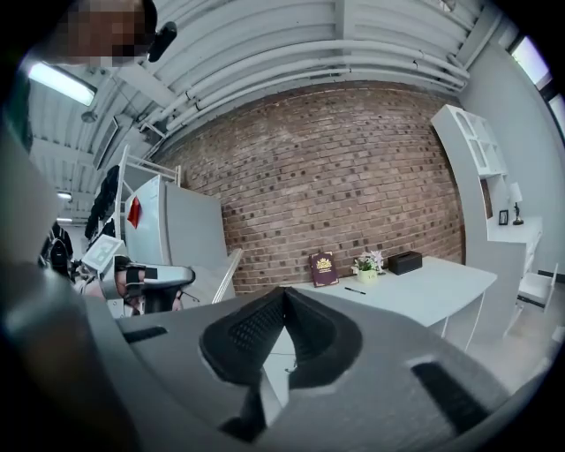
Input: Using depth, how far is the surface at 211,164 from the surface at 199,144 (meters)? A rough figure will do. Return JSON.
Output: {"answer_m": 0.39}
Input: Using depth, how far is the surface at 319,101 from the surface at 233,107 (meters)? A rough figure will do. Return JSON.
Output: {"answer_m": 0.93}
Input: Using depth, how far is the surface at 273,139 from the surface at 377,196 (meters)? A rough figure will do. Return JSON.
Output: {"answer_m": 0.96}
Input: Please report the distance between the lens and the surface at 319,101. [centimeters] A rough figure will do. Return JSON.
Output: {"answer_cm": 98}
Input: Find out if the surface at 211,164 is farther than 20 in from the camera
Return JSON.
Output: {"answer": true}
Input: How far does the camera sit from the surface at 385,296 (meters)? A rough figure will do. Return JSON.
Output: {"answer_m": 0.51}
